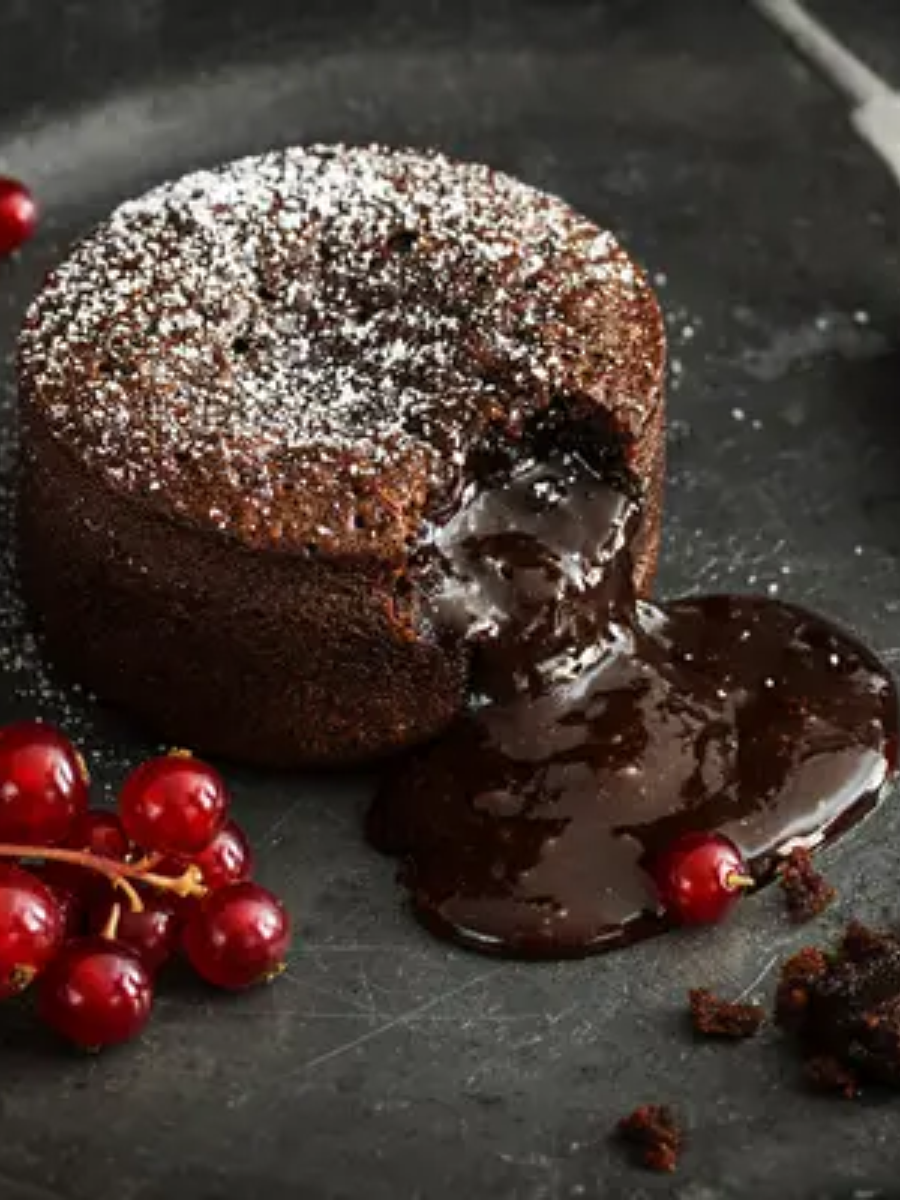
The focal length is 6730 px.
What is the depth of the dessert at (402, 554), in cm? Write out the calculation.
Edges: (176, 178), (640, 941)
Actual size ~ 10.0 cm
Size in pixels = sqrt((640 - 176)**2 + (941 - 178)**2) = 893 px
Depth = focal length * actual size / size in pixels = 6730 * 10.0 / 893 = 75.4 cm
